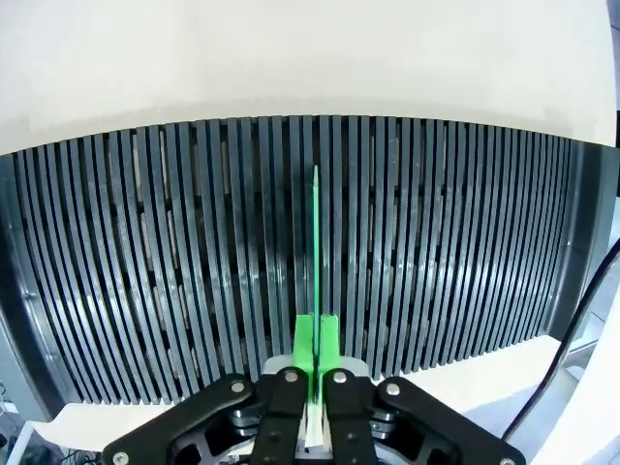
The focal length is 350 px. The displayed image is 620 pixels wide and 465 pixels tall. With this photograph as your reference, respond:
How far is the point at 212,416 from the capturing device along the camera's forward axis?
3.43 inches

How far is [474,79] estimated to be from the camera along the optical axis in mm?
204

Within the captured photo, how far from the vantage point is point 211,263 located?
0.614ft

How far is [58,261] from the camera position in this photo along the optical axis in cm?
16.7

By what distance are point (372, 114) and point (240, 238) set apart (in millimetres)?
108

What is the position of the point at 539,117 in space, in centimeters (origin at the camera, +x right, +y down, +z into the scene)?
(18.5, -10.0, 22.3)

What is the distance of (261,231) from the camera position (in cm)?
19.1

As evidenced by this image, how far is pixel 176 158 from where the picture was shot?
16.7 cm

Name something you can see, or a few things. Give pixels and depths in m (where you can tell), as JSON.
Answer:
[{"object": "BCB", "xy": [317, 233]}, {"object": "rack", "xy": [146, 272], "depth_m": 0.182}]

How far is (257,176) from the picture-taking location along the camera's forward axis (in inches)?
7.20

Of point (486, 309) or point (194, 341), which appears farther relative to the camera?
point (486, 309)

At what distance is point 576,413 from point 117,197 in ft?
2.363

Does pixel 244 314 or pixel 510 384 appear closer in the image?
pixel 244 314

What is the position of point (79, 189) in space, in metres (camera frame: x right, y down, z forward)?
(-0.125, -0.029, 0.159)

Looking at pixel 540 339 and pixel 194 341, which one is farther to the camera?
pixel 540 339

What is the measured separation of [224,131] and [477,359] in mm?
286

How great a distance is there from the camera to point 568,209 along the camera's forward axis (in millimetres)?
229

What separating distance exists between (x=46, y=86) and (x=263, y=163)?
14.9cm
